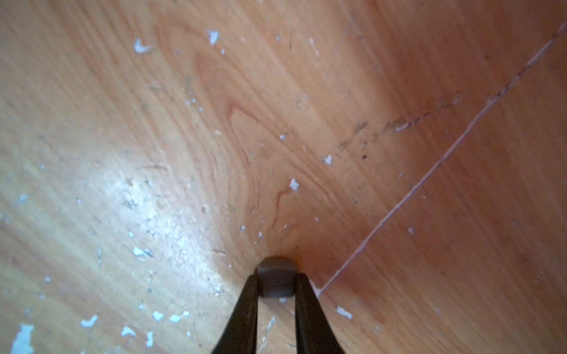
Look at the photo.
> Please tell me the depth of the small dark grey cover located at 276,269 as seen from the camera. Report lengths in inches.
3.6
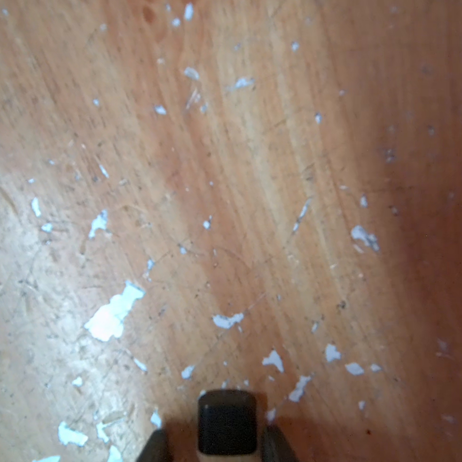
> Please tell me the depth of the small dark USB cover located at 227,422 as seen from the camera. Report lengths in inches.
3.7
